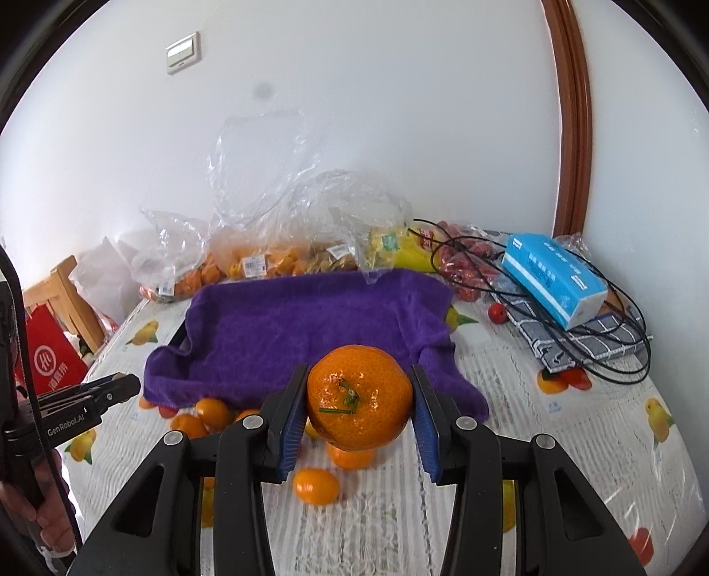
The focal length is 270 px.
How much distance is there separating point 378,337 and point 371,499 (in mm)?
188

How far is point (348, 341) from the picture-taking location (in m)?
0.326

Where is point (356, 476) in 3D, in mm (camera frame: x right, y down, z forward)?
(-2, 147, 196)

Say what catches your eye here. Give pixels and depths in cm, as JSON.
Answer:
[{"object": "blue tissue pack", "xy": [554, 279], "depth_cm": 28.3}]

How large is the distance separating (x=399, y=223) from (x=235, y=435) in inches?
13.19

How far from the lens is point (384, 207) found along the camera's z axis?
1.198 feet

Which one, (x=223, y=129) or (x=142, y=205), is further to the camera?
(x=142, y=205)

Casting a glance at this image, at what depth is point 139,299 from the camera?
52.9cm

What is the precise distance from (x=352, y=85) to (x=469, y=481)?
543 millimetres

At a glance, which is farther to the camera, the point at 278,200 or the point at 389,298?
the point at 389,298

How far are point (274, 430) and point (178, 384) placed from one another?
0.250 m

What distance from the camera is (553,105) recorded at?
0.350 m

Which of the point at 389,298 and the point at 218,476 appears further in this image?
the point at 389,298

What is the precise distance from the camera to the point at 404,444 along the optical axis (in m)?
0.216

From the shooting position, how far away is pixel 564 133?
0.370m

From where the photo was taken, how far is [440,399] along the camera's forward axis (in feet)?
0.287

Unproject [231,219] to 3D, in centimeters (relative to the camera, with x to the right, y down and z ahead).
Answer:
(-15.0, -9.6, 28.6)

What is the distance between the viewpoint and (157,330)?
1.250 feet
